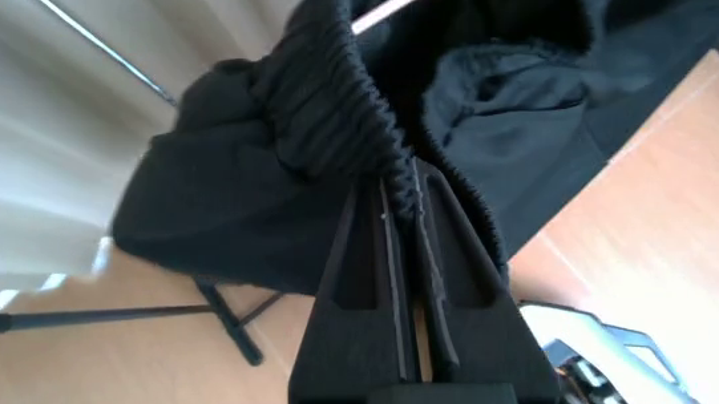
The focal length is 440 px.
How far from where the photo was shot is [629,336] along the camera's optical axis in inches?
38.65

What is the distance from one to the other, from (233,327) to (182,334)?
0.18 m

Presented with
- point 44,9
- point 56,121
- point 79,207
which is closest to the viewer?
point 44,9

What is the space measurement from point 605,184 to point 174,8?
1263mm

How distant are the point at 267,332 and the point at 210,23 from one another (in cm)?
88.0

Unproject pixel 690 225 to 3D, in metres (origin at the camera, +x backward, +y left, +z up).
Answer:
(-1.245, -0.967, -0.068)

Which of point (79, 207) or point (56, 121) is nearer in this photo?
point (56, 121)

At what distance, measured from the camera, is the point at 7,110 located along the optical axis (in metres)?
0.80

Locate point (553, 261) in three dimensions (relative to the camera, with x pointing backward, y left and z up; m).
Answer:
(-1.270, -0.571, -0.174)

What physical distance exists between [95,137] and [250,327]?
0.69 metres

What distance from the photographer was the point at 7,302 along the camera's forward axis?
1425 mm

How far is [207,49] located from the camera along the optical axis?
1.08 metres

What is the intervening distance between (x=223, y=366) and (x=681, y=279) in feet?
4.46

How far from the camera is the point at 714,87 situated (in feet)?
4.39

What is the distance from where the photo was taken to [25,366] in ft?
4.59

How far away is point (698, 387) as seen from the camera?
1137 mm

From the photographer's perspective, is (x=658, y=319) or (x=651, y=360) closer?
(x=651, y=360)

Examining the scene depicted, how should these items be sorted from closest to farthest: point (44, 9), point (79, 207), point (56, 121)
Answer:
point (44, 9), point (56, 121), point (79, 207)

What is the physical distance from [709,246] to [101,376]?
1.87 metres

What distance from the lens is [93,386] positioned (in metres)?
1.35

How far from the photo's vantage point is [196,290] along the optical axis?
4.466ft

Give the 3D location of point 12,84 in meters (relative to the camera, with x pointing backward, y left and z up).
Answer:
(-0.776, 0.627, 0.213)

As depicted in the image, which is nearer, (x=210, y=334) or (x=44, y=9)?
(x=44, y=9)
